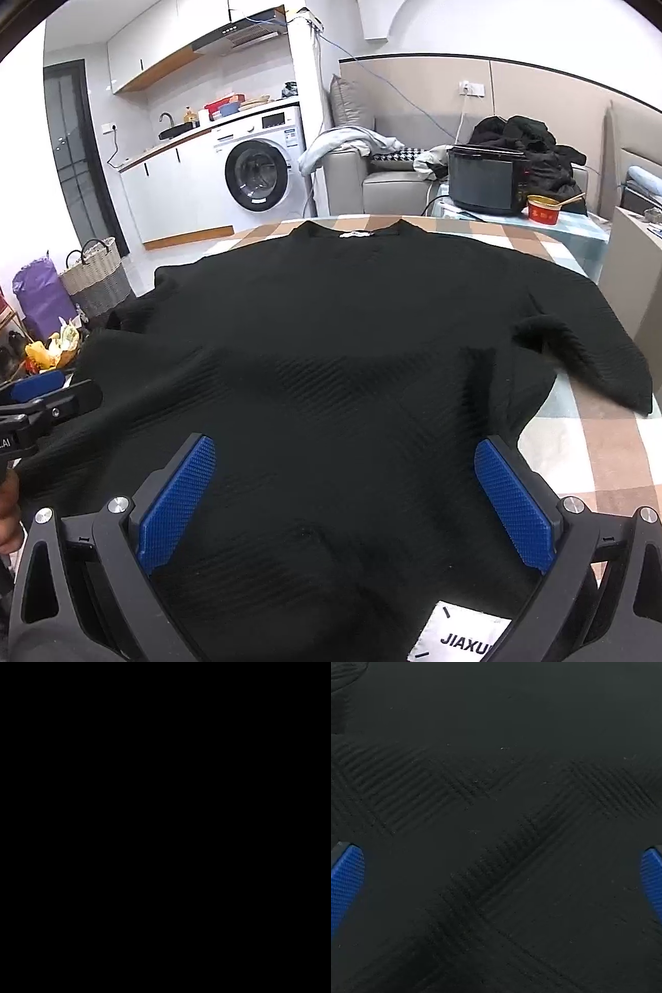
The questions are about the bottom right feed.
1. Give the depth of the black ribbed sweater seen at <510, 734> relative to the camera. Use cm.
Close to 26.4 cm.
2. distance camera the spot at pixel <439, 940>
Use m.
The spot at pixel <439, 940> sits about 0.168 m away.
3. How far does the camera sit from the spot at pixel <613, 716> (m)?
The spot at pixel <613, 716> sits about 0.300 m away.
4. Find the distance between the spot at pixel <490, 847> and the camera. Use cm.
The spot at pixel <490, 847> sits about 20.3 cm away.
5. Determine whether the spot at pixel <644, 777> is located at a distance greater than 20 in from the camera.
No.
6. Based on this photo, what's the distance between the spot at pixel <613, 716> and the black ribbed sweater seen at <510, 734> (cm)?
About 11.4 cm.
